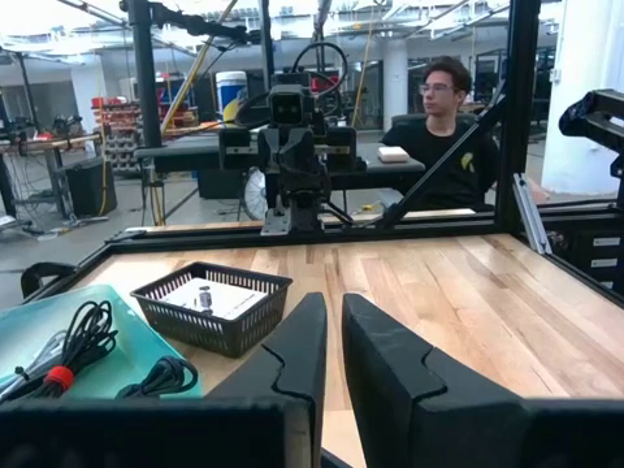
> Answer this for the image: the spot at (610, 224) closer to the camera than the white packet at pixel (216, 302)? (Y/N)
N
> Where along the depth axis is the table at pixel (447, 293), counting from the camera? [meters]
Its depth is about 0.682 meters.
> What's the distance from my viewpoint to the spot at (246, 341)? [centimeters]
I'd estimate 54.5 centimeters.
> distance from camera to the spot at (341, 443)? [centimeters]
38.1 centimeters from the camera.
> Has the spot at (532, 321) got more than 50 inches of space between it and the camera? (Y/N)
N
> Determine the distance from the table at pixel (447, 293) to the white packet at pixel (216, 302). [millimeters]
364 millimeters
